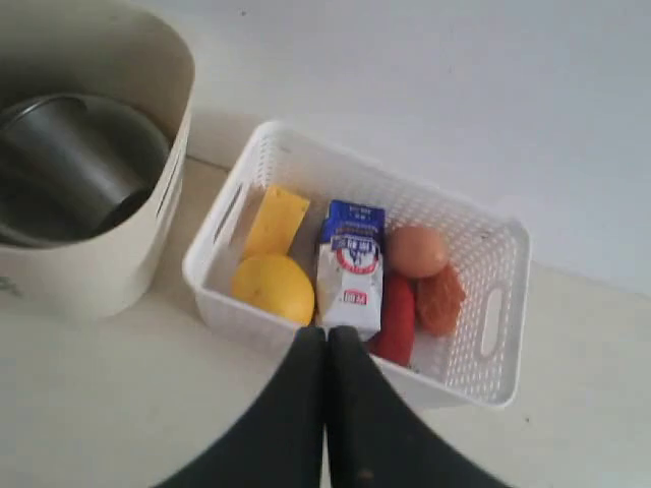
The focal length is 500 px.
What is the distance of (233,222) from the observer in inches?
14.87

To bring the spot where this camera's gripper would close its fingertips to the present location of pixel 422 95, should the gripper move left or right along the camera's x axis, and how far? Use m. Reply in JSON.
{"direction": "right", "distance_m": 0.062}

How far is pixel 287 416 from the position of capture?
78 mm

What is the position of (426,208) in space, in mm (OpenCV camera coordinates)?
(79, -12, 383)

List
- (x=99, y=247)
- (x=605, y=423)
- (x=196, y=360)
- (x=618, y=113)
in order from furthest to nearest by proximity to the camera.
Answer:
(x=605, y=423)
(x=196, y=360)
(x=618, y=113)
(x=99, y=247)

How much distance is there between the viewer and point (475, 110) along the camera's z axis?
32.5 cm

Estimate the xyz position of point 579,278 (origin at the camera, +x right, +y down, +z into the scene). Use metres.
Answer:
(0.238, 0.050, 0.470)

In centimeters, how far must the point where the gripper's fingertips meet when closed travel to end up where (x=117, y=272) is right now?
20.1

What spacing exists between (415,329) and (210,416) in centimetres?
16.8

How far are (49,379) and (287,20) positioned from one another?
0.888ft

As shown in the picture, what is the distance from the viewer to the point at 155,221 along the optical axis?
284mm

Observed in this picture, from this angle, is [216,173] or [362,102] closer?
[362,102]

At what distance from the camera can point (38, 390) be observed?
321 millimetres

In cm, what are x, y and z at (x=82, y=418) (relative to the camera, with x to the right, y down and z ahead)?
(-15.2, 12.3, 32.0)

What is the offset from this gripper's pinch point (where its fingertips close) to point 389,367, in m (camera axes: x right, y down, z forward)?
(0.037, 0.050, 0.173)

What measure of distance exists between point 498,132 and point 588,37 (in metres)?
0.082

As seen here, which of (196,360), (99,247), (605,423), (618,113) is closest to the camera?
(99,247)

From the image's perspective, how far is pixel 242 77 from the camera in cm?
34.2

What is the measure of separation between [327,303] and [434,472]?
284 mm

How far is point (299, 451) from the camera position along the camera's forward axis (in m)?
0.068

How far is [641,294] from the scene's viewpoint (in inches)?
18.69

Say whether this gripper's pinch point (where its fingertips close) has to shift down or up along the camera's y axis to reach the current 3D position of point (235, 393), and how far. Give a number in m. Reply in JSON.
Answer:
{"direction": "down", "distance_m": 0.084}

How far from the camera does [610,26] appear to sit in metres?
0.262

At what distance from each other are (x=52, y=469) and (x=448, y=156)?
1.075 feet

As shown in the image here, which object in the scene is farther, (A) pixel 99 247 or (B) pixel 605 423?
(B) pixel 605 423

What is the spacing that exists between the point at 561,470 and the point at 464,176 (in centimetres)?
23.2
